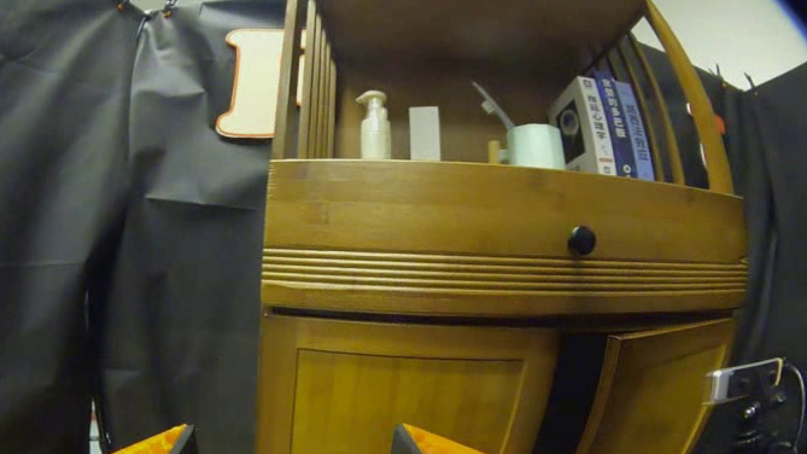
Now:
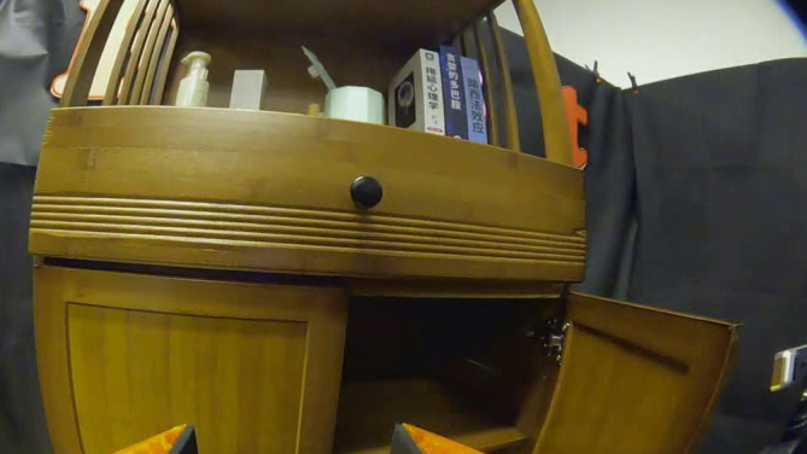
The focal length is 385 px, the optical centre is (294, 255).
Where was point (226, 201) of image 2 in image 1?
[457, 252]
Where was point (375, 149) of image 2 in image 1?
[581, 196]
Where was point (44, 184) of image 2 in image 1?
[275, 237]
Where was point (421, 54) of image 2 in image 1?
[579, 82]
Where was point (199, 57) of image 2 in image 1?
[375, 96]
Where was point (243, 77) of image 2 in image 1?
[418, 115]
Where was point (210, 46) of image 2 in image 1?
[373, 81]
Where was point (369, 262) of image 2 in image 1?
[580, 303]
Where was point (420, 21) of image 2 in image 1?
[563, 44]
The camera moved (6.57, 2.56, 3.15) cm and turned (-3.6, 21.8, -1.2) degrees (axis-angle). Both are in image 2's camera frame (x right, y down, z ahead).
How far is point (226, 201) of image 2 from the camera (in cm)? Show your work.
In image 1: (457, 252)
Lens distortion: too large to triangulate
Depth by eye ≈ 27.9 cm
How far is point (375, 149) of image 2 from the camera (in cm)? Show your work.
In image 1: (581, 196)
Lens distortion: too large to triangulate
Depth by eye ≈ 29.0 cm
